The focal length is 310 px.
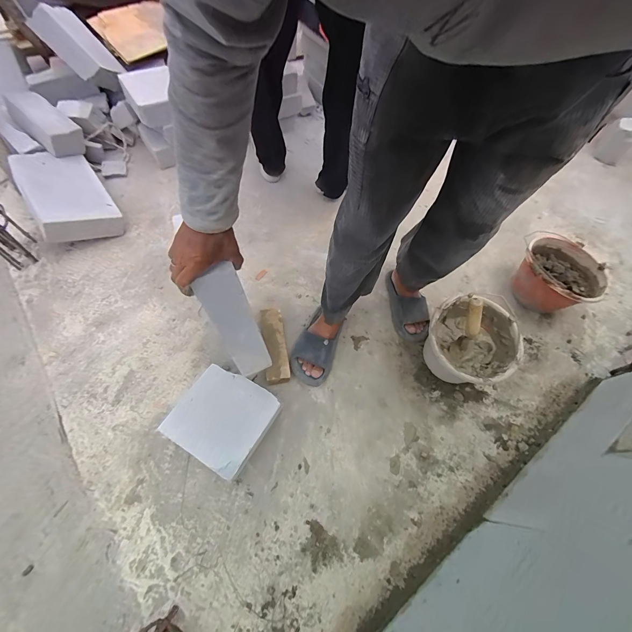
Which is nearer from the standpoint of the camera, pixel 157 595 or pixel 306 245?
pixel 157 595

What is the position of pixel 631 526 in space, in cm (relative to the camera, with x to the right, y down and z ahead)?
(43.4, 29.0, 42.6)

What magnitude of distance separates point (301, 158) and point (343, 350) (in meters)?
0.887

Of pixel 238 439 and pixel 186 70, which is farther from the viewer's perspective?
pixel 238 439

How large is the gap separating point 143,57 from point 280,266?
3.286 ft

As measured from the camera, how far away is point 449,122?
38.8 cm

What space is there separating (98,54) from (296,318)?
1.123 meters

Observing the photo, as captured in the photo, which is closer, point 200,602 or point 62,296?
point 200,602

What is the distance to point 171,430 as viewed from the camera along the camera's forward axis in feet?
2.265

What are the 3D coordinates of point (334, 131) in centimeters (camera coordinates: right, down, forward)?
(6.0, -61.5, 103.2)

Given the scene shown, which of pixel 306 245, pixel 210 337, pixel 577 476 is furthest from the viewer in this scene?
pixel 306 245

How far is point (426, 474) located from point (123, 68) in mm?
1677

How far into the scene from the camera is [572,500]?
0.550 metres

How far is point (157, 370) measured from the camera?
32.60 inches

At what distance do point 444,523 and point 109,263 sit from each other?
1.170 metres

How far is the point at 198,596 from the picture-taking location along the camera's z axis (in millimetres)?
619

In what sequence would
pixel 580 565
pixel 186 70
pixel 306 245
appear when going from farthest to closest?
pixel 306 245 → pixel 580 565 → pixel 186 70

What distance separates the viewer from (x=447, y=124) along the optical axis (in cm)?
38.9

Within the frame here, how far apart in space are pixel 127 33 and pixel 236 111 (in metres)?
1.285

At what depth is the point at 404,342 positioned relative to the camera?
37.16 inches

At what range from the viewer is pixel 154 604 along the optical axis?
1.994 ft

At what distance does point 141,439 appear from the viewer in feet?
2.453

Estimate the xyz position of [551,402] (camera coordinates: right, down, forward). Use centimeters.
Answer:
(70.0, 25.8, 92.0)
